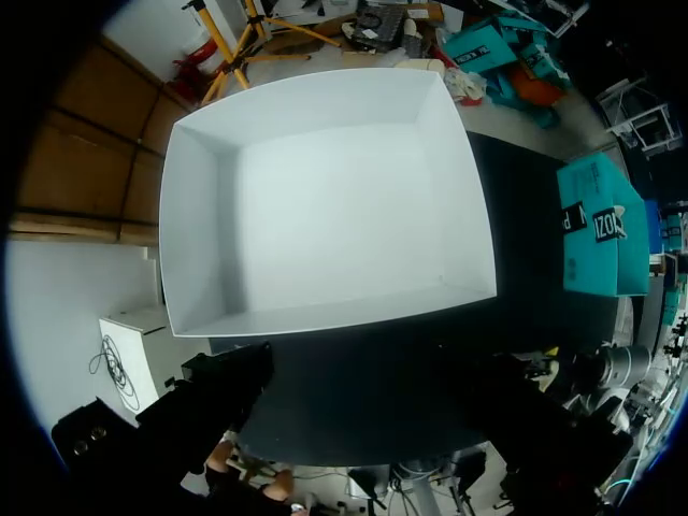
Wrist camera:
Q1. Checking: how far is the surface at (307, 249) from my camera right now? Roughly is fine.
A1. ~34 centimetres

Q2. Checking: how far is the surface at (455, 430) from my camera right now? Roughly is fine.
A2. ~35 centimetres

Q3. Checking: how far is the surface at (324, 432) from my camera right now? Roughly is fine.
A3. ~35 centimetres

